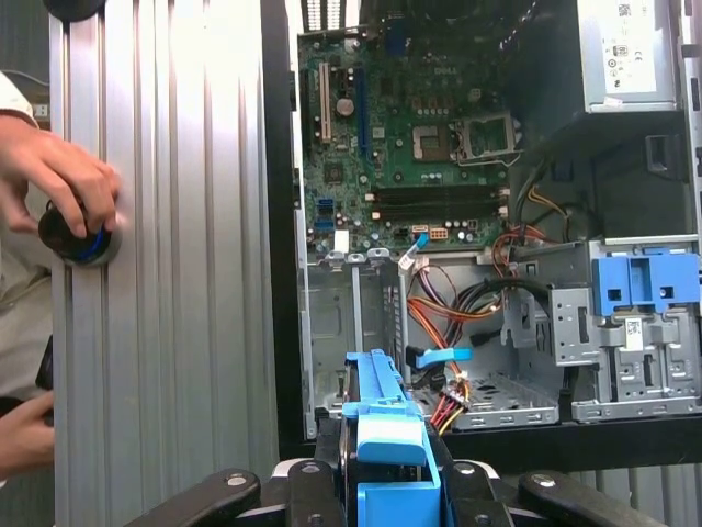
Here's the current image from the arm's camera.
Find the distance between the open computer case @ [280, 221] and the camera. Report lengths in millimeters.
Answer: 321
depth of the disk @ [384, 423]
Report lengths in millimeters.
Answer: 122
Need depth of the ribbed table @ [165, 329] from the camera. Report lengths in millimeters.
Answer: 486
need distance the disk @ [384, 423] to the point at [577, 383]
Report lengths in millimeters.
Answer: 303
